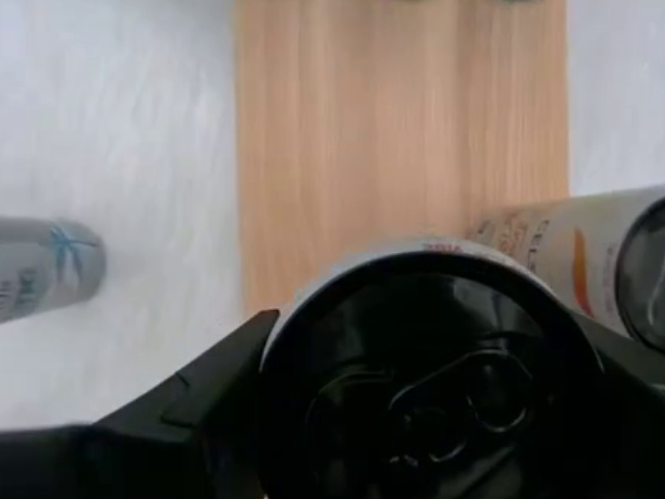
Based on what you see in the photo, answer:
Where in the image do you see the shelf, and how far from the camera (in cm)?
[398,151], 29.4 cm

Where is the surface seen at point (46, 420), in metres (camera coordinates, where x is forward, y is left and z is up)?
(0.337, 0.189, -0.113)

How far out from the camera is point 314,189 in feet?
0.963

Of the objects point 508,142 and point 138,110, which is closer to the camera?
point 508,142

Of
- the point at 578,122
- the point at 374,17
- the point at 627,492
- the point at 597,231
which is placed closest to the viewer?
the point at 627,492

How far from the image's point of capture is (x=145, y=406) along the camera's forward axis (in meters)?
0.066

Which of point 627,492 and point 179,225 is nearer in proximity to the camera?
point 627,492

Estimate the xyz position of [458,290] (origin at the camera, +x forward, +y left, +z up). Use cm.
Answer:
(7.6, -2.0, -0.6)

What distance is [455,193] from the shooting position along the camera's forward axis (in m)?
0.295

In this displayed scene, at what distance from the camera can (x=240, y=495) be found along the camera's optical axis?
0.076m

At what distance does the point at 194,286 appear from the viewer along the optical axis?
1.109 feet

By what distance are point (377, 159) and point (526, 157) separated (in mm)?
92

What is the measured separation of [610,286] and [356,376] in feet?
0.340

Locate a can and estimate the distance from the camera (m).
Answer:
(414, 395), 0.076 m

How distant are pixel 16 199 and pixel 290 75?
0.200 meters

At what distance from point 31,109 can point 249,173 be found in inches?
6.37

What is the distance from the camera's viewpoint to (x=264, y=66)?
29.0cm

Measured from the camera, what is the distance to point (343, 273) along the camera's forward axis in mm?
78

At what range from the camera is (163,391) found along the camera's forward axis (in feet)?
0.229
